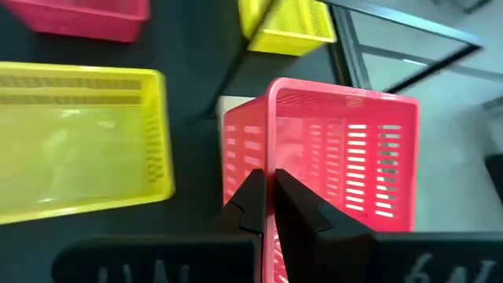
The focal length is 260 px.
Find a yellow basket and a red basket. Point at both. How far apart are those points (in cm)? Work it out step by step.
Yellow basket: at (86, 152), depth: about 23.3 cm
Red basket: at (107, 20), depth: about 22.9 cm
Offset across the image: about 12.1 cm
Depth offset = 23.3 - 22.9 = 0.4 cm
Total distance = sqrt(offset across the image^2 + depth offset^2) = sqrt(12.1^2 + 0.4^2) = 12.1 cm
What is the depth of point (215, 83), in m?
0.30
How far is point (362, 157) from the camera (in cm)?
18.8
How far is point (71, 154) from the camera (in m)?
0.23
